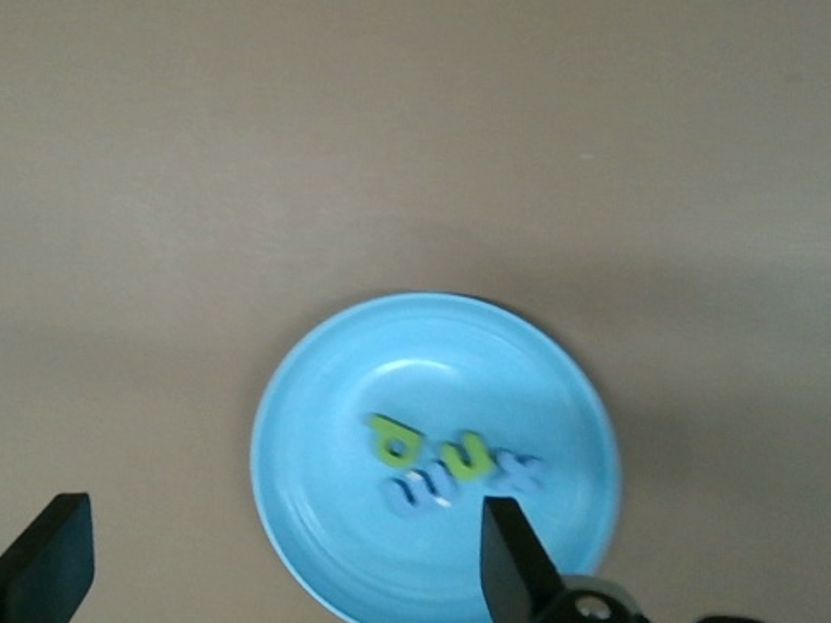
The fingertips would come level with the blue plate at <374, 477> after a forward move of twenty-two centimetres.
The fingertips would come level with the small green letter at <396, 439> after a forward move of twenty-two centimetres.
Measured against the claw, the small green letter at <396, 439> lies right.
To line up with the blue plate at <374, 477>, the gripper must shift right.
